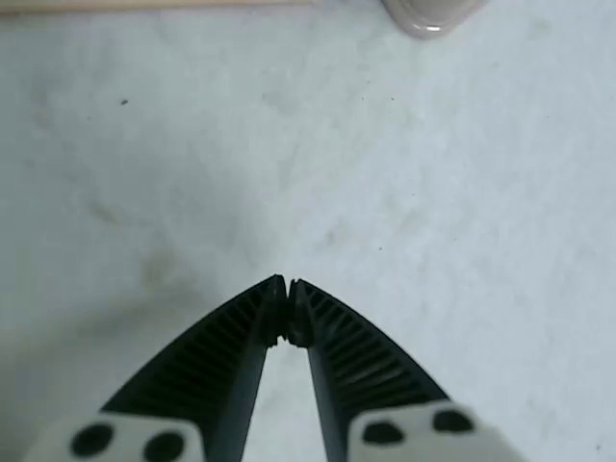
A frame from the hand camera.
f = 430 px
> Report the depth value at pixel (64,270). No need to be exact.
14cm
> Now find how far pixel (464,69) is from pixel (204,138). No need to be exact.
13cm
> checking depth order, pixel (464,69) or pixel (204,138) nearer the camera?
Pixel (204,138)
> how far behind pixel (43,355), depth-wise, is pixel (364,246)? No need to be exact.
4cm
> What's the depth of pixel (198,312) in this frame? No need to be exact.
15cm
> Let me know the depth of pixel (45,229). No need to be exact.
14cm
